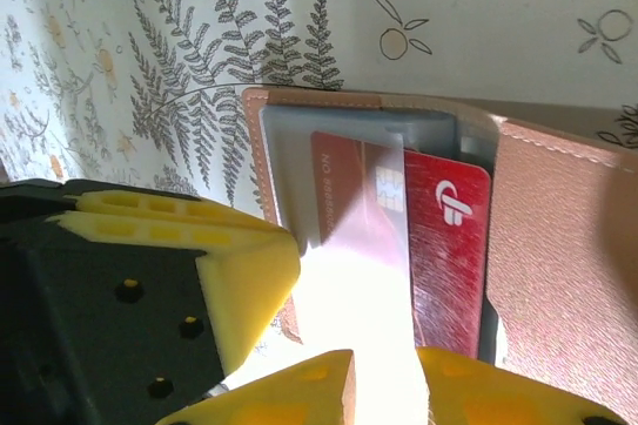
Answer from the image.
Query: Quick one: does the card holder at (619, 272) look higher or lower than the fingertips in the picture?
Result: Higher.
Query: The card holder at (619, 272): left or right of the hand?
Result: Right.
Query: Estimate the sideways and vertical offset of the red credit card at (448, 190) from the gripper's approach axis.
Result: 1.5 centimetres right, 2.9 centimetres up.
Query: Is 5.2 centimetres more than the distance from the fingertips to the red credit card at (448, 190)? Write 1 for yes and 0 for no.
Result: 1
